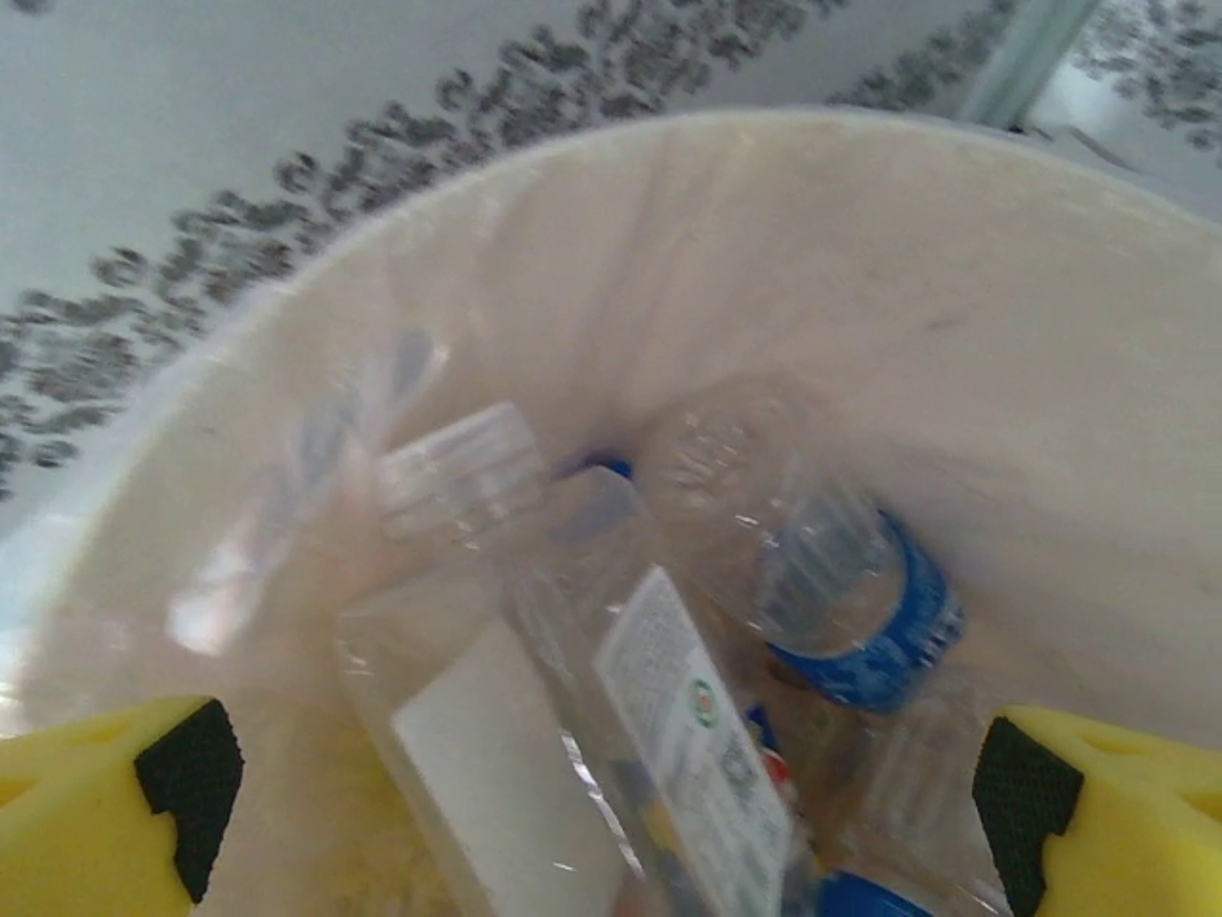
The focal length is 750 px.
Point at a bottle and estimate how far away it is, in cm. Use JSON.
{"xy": [766, 524], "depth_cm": 26.3}
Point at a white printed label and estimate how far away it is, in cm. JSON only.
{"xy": [736, 845], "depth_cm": 18.9}
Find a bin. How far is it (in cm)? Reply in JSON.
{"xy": [1003, 314], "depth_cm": 18.4}
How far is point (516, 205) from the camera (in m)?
0.162
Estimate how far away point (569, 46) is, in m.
0.270
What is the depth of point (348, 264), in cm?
14.6
